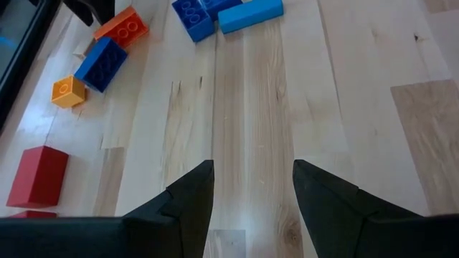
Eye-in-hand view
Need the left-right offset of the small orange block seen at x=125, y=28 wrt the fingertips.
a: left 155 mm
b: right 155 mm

a: left 155 mm

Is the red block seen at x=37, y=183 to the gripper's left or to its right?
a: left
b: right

a: left

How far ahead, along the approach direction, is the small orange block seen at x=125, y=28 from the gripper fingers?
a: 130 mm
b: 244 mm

b: 244 mm

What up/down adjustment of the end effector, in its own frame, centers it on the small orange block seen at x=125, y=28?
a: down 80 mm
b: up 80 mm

b: up 80 mm

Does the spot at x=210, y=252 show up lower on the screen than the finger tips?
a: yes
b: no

a: yes

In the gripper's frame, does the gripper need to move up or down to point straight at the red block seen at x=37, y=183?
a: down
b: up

a: down

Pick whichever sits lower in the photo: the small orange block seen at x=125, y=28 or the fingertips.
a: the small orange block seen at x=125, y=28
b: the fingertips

b: the fingertips

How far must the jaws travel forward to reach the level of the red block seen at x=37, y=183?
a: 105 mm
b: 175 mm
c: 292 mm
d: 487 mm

a: 105 mm

